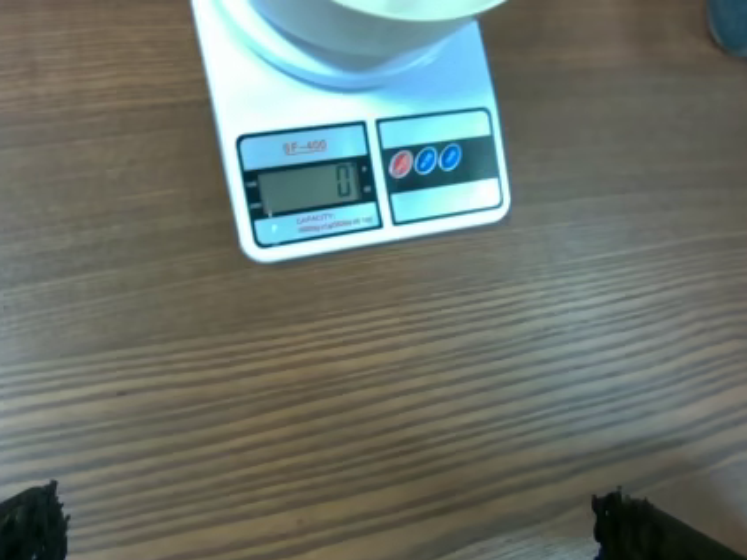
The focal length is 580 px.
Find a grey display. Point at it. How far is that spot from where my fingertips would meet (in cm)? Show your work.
Where the fingertips would meet: pixel (337, 522), depth ≈ 9.5 cm
Grey display: pixel (316, 186), depth ≈ 28.8 cm
Ahead = object depth - fingertip depth = 28.8 - 9.5 = 19.3 cm
Right of the fingertips ≈ -1.2 cm
Down from the fingertips ≈ -10.1 cm
Distance = √(ahead² + right² + down²) = √(19.3² + (-1.2)² + (-10.1)²) = 21.8 cm
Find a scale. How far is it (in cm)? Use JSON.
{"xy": [361, 142], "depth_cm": 29.2}
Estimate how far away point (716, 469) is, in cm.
36.7
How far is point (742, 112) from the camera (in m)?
0.390
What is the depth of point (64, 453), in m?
0.269
